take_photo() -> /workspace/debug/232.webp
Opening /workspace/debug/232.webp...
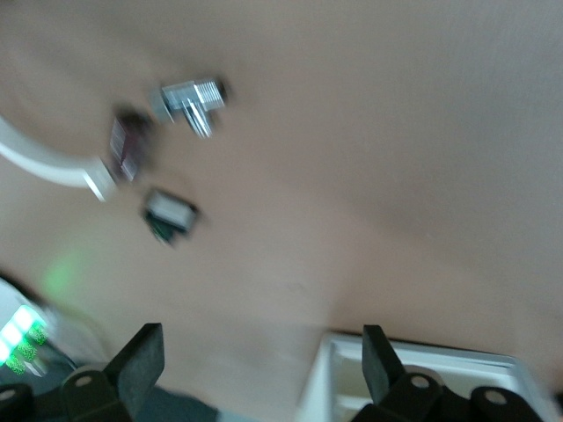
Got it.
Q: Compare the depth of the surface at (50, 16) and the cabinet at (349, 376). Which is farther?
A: cabinet at (349, 376)
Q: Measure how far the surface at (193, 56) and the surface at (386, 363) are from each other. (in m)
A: 0.243
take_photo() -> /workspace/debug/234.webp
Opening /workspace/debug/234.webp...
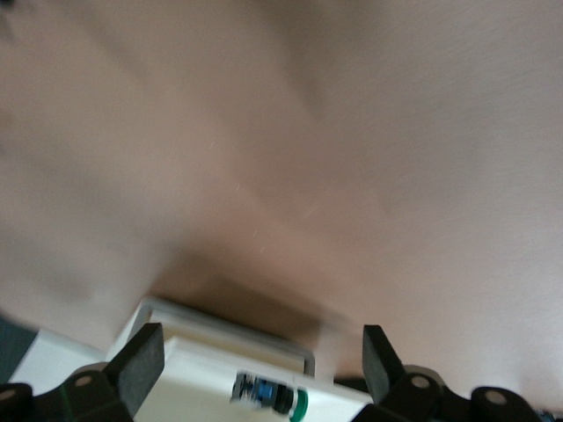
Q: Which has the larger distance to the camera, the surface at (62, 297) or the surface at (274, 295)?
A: surface at (62, 297)
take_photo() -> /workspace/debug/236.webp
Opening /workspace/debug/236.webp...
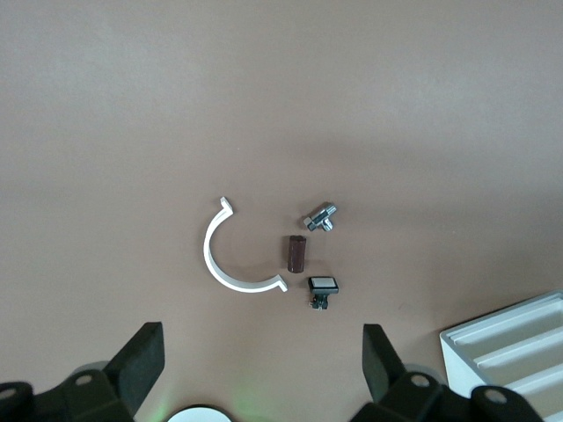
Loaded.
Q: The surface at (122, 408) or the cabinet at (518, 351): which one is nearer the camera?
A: surface at (122, 408)
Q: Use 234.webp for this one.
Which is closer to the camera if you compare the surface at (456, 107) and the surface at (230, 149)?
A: surface at (456, 107)
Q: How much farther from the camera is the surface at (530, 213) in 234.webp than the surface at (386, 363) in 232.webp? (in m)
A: 0.115
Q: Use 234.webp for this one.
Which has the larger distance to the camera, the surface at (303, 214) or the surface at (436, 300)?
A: surface at (436, 300)
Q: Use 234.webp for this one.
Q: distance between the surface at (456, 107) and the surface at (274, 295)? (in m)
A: 0.285
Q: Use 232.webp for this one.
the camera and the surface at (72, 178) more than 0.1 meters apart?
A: Yes
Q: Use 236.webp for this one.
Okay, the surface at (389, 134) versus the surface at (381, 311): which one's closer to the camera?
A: surface at (389, 134)
